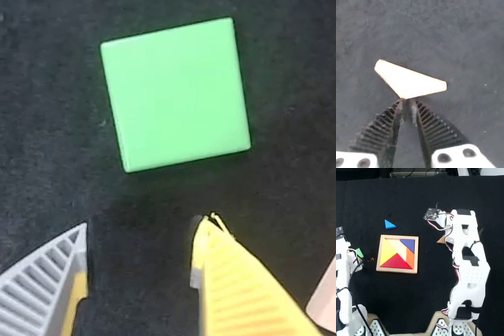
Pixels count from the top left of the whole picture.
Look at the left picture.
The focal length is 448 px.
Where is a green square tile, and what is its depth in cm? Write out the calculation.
Location: (175, 94)
Edge pixels: (165, 29), (190, 161)
Span in pixels = sqrt((190 - 165)^2 + (161 - 29)^2) = 134 px
Actual span ≈ 3.5 cm
Depth = focal length * actual span / span in pixels = 448 * 3.5 / 134 = 11.7 cm
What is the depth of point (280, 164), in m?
0.133
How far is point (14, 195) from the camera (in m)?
0.135
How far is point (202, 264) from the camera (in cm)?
11.3
